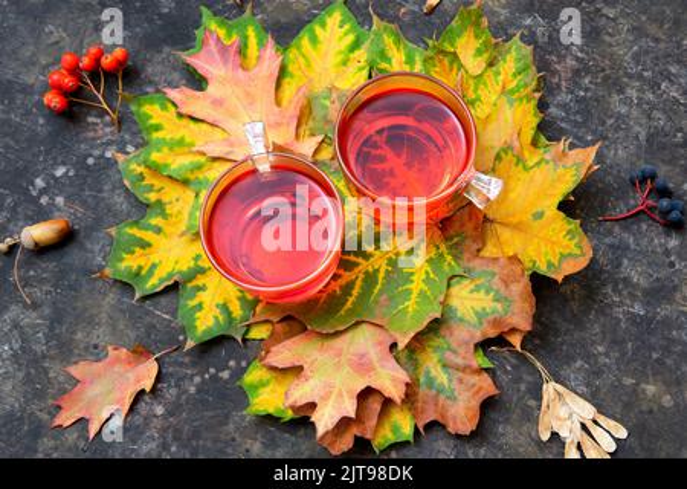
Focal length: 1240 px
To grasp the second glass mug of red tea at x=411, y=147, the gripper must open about 8 cm.
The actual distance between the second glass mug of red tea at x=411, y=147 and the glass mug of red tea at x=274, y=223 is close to 9 cm.
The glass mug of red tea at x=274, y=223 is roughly 8 cm across.
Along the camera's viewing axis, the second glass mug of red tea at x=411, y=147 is 72 cm out.
